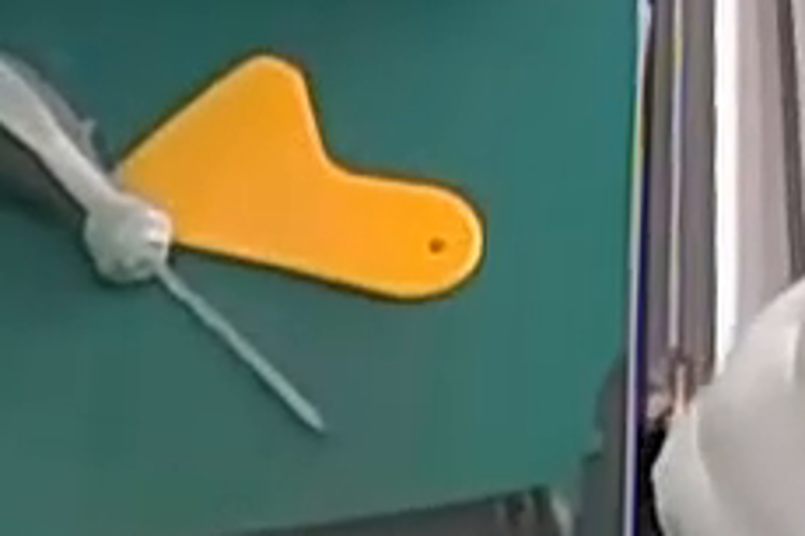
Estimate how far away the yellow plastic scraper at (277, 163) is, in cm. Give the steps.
Edge pixels: (197, 92), (454, 292)
True span: about 9.3 cm
Span in the image = sqrt((454 - 197)^2 + (292 - 92)^2) = 326 px
Focal length: about 2240 px
Depth = focal length * true span / span in the image = 2240 * 9.3 / 326 = 63.9 cm
